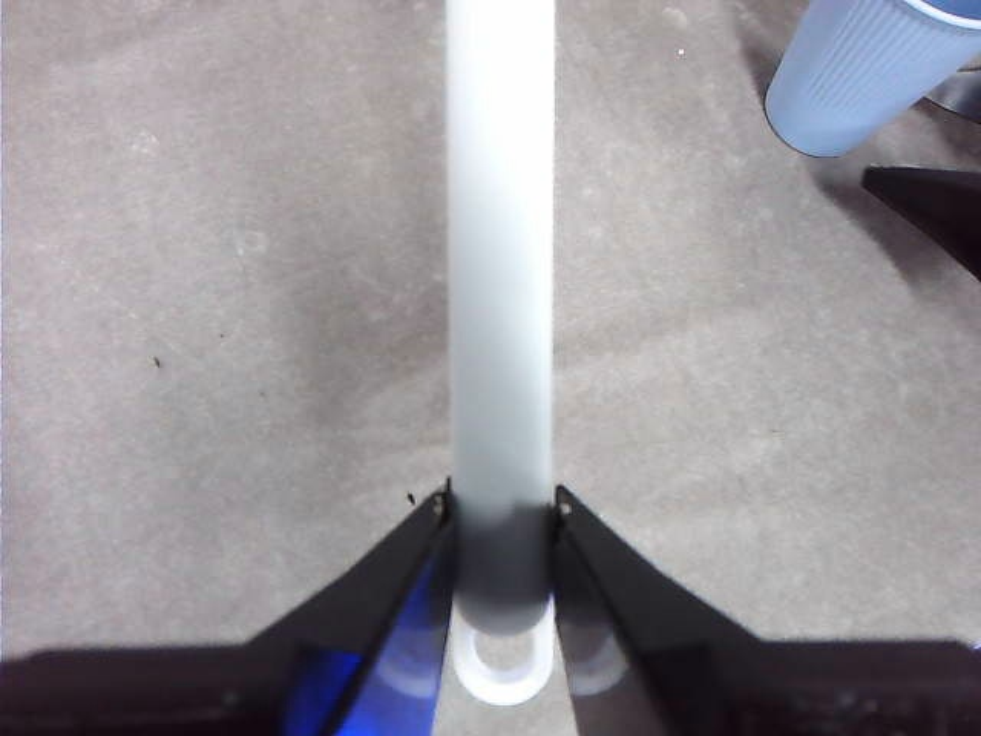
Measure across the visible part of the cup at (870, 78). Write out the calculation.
True size ≈ 8.1 cm
Endpoints: (773, 78), (946, 78)
Size in the image = 946 - 773 = 173 px
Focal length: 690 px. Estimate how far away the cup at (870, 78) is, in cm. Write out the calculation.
Depth = focal length · true size / size in the image = 690 · 8.1 / 173 = 32.3 cm
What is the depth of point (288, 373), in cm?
30.6
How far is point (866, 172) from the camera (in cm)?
35.5
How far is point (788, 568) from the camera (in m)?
0.303
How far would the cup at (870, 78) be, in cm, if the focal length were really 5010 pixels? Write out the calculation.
Depth = focal length · true size / size in the image = 5010 · 8.1 / 173 = 234.6 cm
